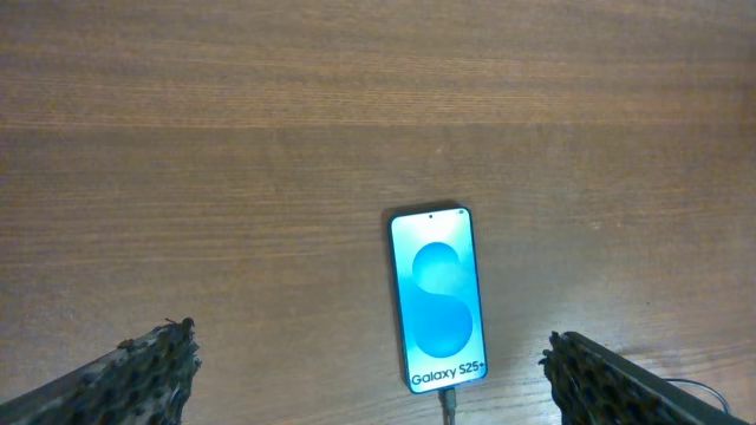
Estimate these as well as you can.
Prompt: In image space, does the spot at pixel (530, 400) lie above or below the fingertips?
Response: In the picture, the spot at pixel (530, 400) is below the fingertips.

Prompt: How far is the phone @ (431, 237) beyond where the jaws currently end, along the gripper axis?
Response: 8 in more.

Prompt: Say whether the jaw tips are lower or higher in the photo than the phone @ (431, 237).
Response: In the photo, the jaw tips appear lower than the phone @ (431, 237).

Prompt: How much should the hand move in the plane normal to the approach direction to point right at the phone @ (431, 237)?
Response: It's 2 in right and 4 in down.

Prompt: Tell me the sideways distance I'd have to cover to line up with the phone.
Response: About 2 in right.

